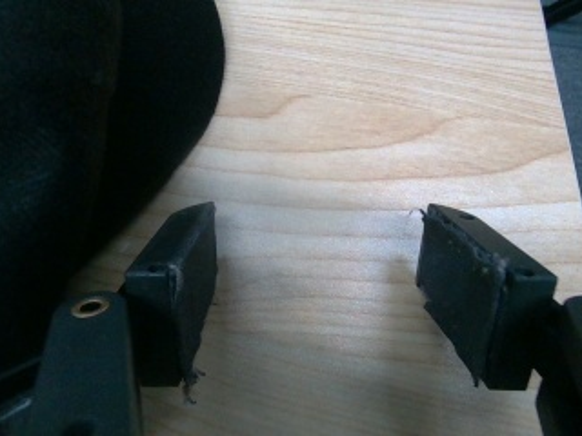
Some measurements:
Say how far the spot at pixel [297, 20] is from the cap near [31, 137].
11.7 cm.
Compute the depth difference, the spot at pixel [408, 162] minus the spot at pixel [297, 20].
-3.2 cm.
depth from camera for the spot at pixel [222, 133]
13.4 cm.
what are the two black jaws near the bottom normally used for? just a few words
gripping and holding things
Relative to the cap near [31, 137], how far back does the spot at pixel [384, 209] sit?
3.7 cm.
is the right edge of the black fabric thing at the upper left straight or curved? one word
curved
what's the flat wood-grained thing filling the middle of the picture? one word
table
